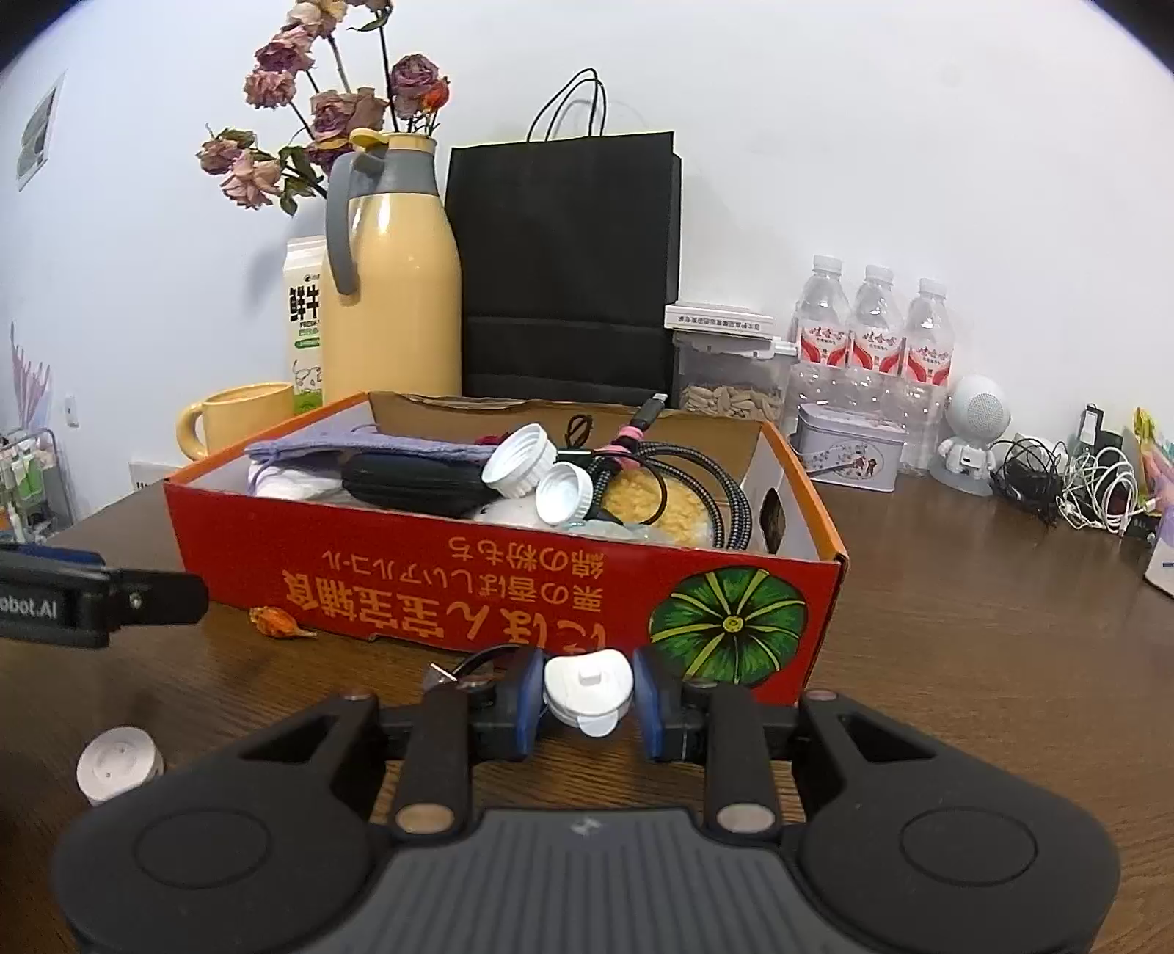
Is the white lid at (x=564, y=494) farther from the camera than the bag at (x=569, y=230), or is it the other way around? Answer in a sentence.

Of the white lid at (x=564, y=494) and the bag at (x=569, y=230), the one sitting further away is the bag.

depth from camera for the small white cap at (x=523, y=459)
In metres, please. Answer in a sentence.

The estimated depth of the small white cap at (x=523, y=459) from the camera is 0.269 m.

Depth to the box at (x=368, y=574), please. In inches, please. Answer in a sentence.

The estimated depth of the box at (x=368, y=574) from the camera is 8.5 in.

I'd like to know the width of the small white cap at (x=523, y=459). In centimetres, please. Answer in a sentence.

A grasp on the small white cap at (x=523, y=459) requires a jaw opening of about 3.9 cm.

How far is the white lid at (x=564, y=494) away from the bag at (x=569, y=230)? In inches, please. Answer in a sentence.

The estimated distance from the bag at (x=569, y=230) to the white lid at (x=564, y=494) is 14.4 in.

